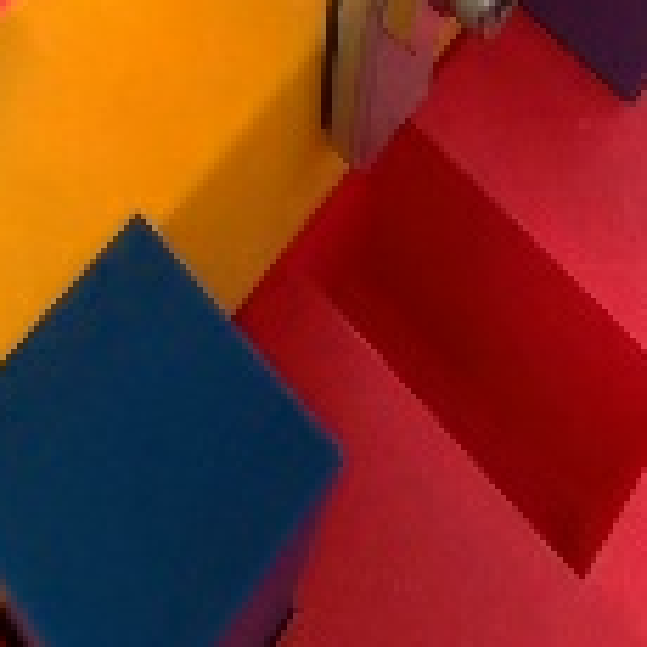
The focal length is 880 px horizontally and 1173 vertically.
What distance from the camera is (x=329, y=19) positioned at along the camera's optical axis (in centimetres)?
11.9

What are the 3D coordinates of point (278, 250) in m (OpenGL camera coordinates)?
(-0.008, 0.009, -0.147)

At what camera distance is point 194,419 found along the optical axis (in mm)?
90

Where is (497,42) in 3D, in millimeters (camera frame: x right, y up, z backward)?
(36, 44, -183)

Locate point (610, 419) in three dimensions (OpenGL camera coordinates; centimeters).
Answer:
(5.6, -1.3, -18.1)

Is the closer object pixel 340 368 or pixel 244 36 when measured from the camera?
pixel 244 36

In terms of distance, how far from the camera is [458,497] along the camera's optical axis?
0.150m

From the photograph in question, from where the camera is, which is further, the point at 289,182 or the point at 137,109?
the point at 289,182

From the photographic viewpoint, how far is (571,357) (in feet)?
0.590

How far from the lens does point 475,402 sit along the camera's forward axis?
0.211 m

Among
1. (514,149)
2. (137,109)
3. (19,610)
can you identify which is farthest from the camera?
(514,149)

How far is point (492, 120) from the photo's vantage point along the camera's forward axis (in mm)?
176

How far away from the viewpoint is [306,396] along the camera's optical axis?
0.152m

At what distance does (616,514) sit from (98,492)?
103 millimetres

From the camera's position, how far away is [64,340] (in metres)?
0.091

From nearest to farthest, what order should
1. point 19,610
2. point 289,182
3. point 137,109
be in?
point 19,610, point 137,109, point 289,182

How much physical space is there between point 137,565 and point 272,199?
0.194 ft

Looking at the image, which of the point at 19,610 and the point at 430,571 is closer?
the point at 19,610

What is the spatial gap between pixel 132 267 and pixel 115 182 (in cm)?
2.0

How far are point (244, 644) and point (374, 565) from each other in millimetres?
43

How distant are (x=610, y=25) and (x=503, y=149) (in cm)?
2.8

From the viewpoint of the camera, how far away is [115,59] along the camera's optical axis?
118 millimetres
